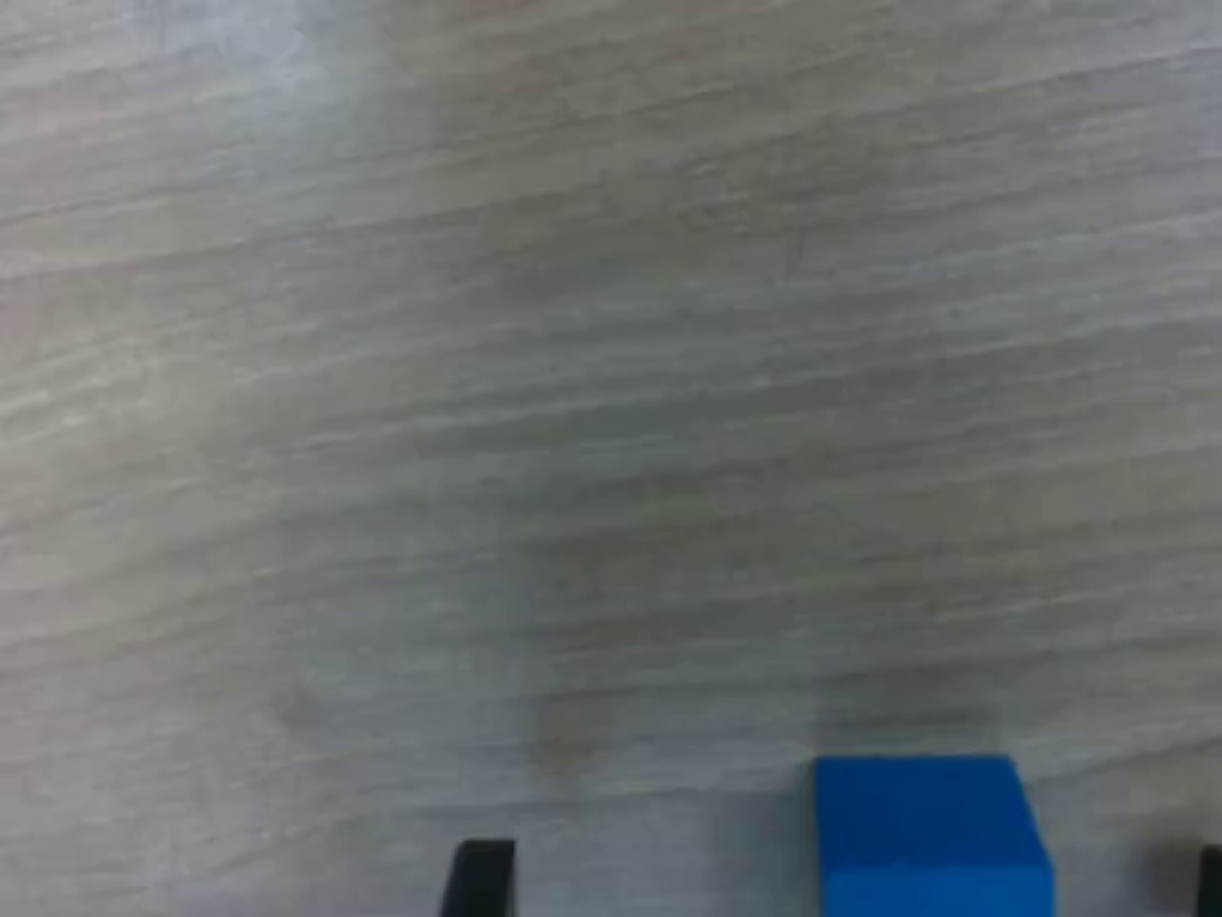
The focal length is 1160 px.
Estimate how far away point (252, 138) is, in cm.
14.8
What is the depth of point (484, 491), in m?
0.155
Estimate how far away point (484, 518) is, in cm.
15.6
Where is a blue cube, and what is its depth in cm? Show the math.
Position in the image: (923, 835)
Edges: (820, 836), (1039, 836)
Size in the image = 1039 - 820 = 219 px
Real size: about 2.5 cm
Depth = focal length * real size / size in the image = 1160 * 2.5 / 219 = 13.2 cm
